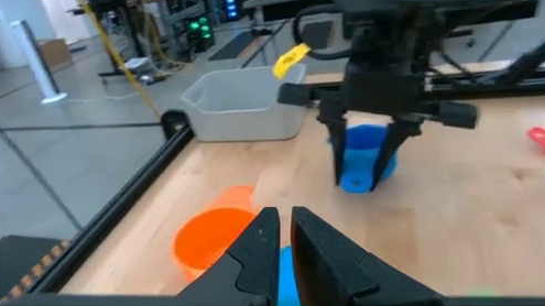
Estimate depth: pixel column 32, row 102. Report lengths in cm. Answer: In camera coordinates, pixel column 32, row 102 has a depth of 423.9 centimetres.
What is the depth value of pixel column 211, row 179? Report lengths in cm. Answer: In camera coordinates, pixel column 211, row 179 has a depth of 49.9 centimetres.
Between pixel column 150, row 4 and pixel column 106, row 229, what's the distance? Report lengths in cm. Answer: A straight line from pixel column 150, row 4 to pixel column 106, row 229 would be 465.7 centimetres long.
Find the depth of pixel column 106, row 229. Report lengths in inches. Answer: Seen from the camera, pixel column 106, row 229 lies at a depth of 16.6 inches.
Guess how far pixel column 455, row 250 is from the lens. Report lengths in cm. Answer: The distance from the camera to pixel column 455, row 250 is 32.8 centimetres.
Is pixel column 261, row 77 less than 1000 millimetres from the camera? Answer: Yes.
